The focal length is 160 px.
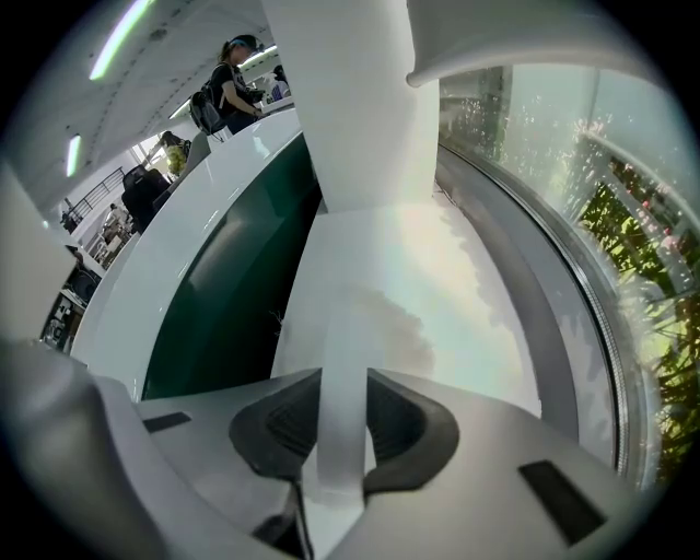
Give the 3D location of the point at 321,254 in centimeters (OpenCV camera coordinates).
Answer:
(-4.0, -4.1, 23.1)

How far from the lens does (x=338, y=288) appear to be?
196 millimetres

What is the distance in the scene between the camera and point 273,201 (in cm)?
24.1

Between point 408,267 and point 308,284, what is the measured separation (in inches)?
4.92

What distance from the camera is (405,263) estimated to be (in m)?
0.196

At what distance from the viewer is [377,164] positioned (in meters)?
0.215

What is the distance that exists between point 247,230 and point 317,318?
0.502ft

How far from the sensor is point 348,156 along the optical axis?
0.684 ft

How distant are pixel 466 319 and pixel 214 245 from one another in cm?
28.3

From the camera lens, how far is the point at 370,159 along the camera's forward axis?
0.209 metres

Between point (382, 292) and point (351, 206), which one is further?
point (351, 206)

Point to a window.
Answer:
(591, 187)

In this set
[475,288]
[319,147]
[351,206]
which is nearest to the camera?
[475,288]

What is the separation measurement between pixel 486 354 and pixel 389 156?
0.276 m

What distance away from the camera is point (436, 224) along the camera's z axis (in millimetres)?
225

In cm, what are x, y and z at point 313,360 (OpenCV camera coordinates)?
(-3.6, 7.8, 15.5)

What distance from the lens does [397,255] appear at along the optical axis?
204 mm

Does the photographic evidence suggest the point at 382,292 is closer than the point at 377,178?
Yes
